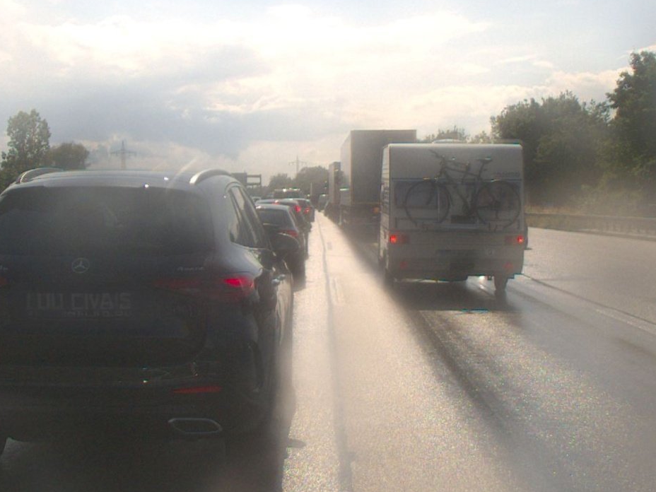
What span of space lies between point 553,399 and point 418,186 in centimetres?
922

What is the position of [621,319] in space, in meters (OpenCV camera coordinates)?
(3.70, 0.88, 14.77)

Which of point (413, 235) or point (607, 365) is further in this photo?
point (413, 235)

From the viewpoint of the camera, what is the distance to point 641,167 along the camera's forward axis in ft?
202

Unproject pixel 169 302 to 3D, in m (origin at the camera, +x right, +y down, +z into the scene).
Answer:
(-0.75, 0.25, 5.41)

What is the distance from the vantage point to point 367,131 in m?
44.1

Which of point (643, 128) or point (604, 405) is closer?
point (604, 405)

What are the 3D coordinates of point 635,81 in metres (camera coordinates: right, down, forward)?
(15.36, -7.83, 57.73)

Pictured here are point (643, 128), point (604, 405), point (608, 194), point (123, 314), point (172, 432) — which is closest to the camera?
point (172, 432)

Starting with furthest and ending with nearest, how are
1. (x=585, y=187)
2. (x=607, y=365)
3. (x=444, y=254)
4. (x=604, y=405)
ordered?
(x=585, y=187)
(x=444, y=254)
(x=607, y=365)
(x=604, y=405)

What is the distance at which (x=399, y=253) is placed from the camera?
18037 mm

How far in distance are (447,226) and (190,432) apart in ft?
41.5

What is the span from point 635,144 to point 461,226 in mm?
44126

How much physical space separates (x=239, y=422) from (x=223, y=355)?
309mm

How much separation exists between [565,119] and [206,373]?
255 ft

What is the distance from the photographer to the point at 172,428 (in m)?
5.27

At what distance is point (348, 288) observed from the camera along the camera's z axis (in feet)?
64.5

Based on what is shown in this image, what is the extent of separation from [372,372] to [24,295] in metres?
5.20

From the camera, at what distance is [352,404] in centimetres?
863

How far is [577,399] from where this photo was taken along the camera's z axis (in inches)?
351

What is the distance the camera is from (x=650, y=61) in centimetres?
5890

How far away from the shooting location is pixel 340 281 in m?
21.0

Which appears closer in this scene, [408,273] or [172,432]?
[172,432]
